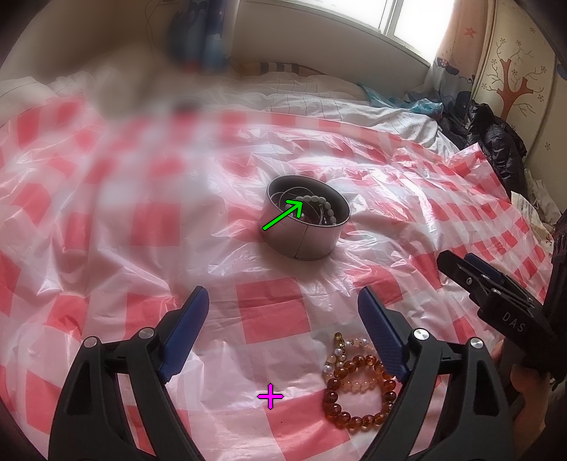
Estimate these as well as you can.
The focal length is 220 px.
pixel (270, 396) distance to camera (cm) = 13
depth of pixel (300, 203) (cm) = 27
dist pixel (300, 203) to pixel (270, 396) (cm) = 21
